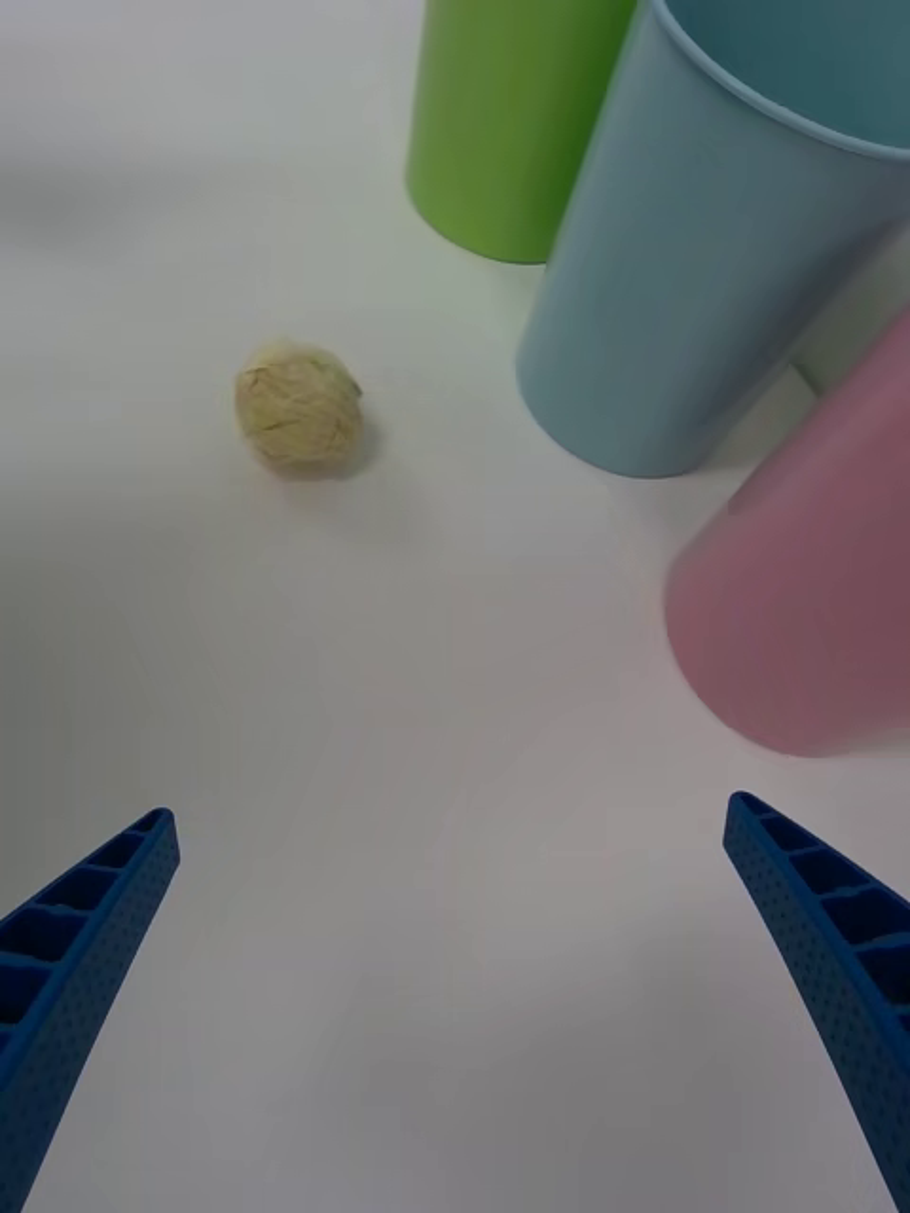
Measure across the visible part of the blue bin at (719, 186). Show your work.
True span ≈ 13.6 cm
Opposite edges: (582, 174), (854, 268)
Span in pixels = √((854 - 582)² + (268 - 174)²) = 288 px
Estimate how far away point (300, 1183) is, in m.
0.290
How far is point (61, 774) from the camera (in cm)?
33.5
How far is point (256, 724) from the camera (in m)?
0.361
